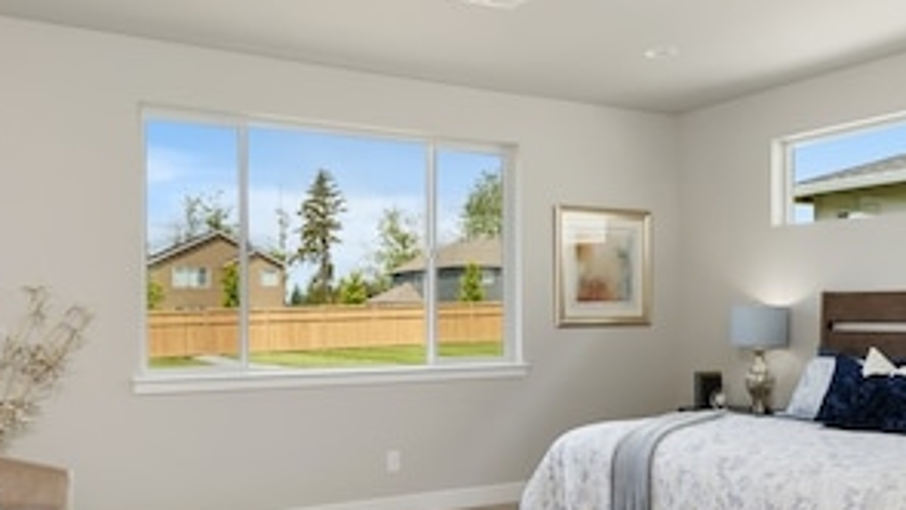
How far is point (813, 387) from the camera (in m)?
4.918
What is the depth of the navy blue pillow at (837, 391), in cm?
449.6
